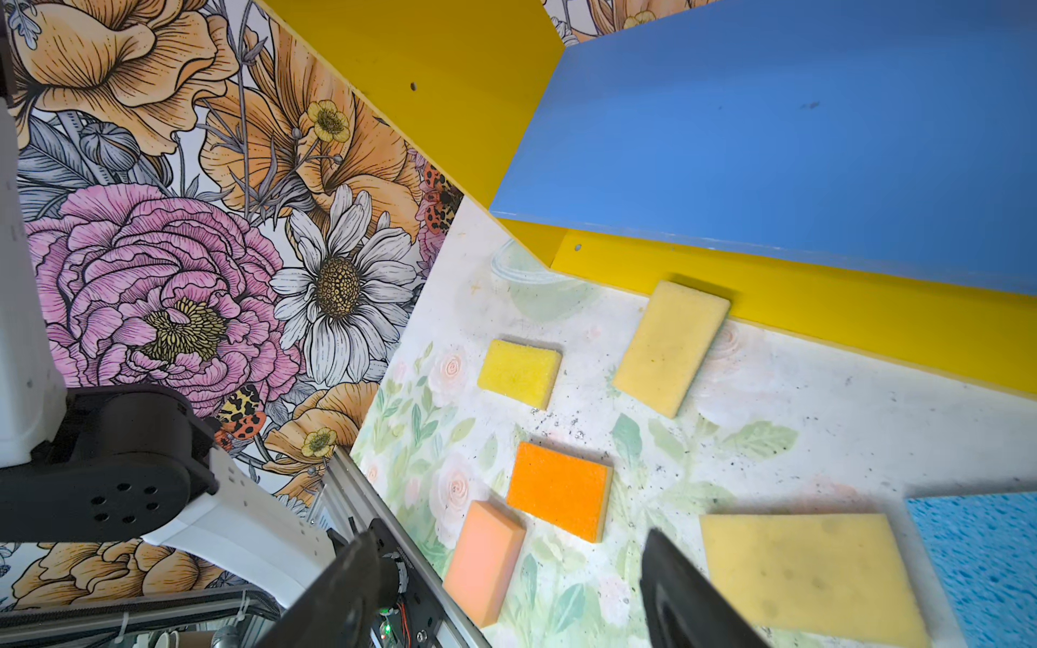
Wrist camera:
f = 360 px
Can the hand, opened 3.6 cm, get around the yellow sponge at [520, 370]?

no

